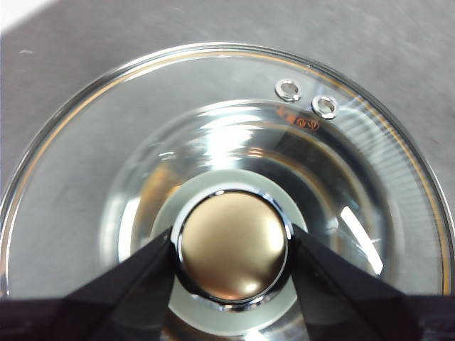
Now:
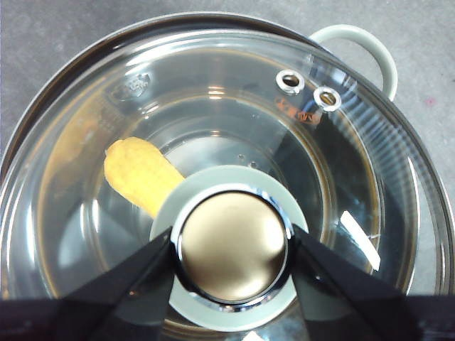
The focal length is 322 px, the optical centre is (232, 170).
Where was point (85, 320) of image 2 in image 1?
on the gripper
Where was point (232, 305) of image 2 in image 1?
moved
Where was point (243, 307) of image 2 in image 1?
moved
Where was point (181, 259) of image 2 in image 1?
moved
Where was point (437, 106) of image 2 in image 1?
hidden
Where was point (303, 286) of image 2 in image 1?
on the gripper
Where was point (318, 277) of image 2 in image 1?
on the gripper
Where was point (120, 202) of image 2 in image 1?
hidden
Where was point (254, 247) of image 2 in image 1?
moved
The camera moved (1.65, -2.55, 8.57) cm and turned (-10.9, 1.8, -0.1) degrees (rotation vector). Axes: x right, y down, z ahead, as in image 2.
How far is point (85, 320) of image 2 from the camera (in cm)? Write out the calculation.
In image 1: it moves with the camera, so can't triangulate
Depth ≈ 6.3 cm
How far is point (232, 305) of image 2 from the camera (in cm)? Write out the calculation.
In image 1: it moved, so can't triangulate
Depth ≈ 10.5 cm
